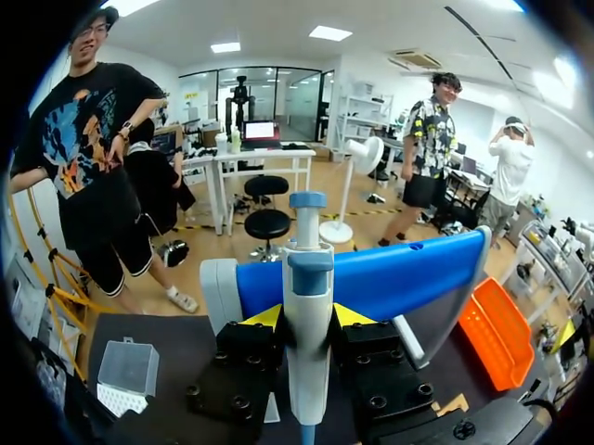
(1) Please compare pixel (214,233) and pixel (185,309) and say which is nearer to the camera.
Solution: pixel (185,309)
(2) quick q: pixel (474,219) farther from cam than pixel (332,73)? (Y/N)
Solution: N
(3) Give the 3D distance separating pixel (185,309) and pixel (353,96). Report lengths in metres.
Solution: 4.66 metres
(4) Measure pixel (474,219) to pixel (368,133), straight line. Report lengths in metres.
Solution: 3.28 metres
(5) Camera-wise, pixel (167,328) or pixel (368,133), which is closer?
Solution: pixel (167,328)
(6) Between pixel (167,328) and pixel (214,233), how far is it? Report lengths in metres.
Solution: 1.61 metres
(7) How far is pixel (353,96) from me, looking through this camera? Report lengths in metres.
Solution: 3.52 metres
